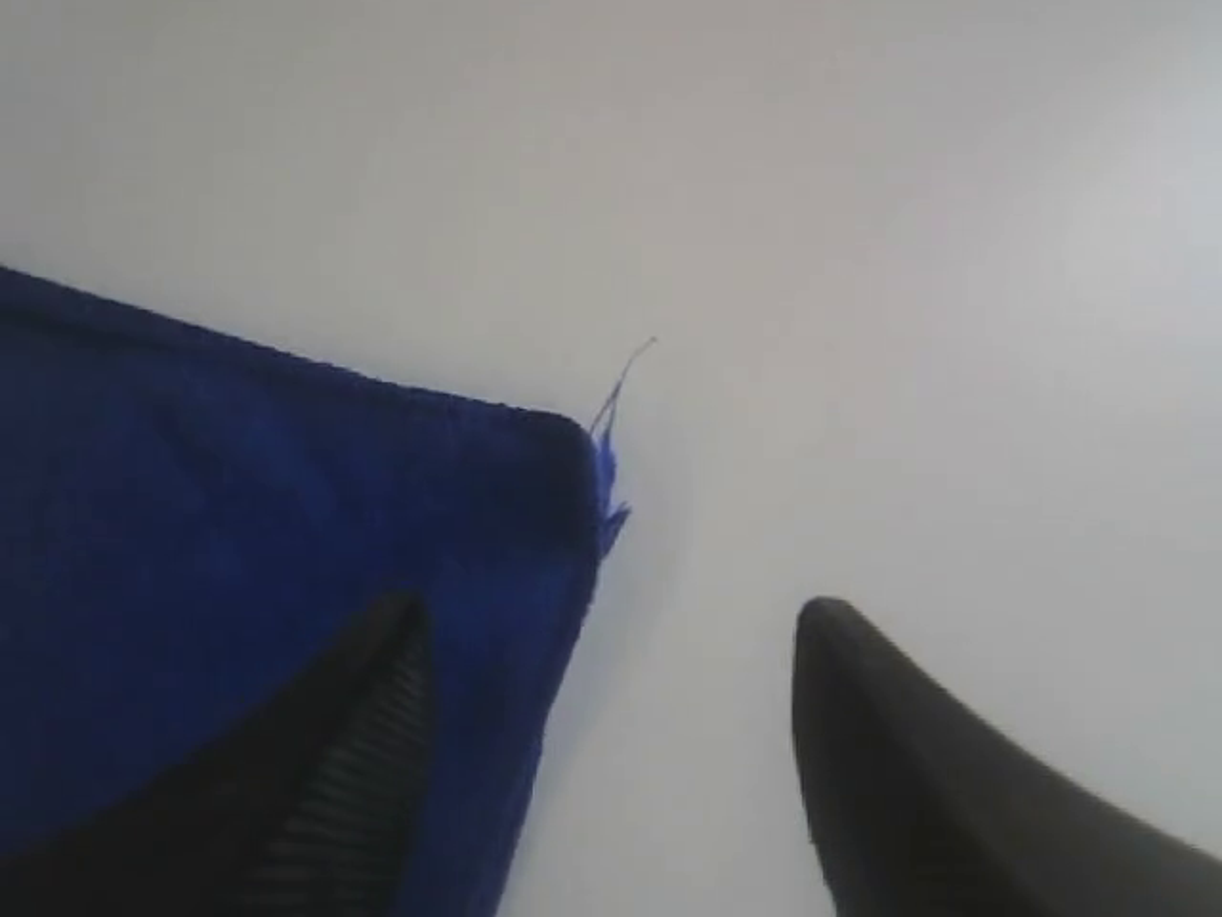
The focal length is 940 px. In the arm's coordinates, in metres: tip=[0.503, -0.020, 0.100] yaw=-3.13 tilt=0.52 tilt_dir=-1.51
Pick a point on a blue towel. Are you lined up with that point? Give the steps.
Blue towel: at (214, 495)
Where the gripper would land: (617, 633)
Gap right in the picture ≈ -0.094 m
Gap up in the picture ≈ 0.029 m
Picture right, in the arm's axes = (cos(yaw), sin(yaw)) = (cos(-3.13), sin(-3.13)) = (-1.000, -0.012)
Picture up, in the arm's axes = (-sin(yaw), cos(yaw)) = (0.012, -1.000)
Move = gap right * picture right + gap up * picture up = -0.094 * (-1.000, -0.012) + 0.029 * (0.012, -1.000) = (0.094, -0.028) m
Goal = tip + move = (0.503, -0.020) + (0.094, -0.028) = (0.597, -0.048) m
Distance to move = sqrt(0.094^2 + (-0.028)^2) = 0.098 m
Lined up (within 0.02 m)? 0.098 >= 0.02, so no
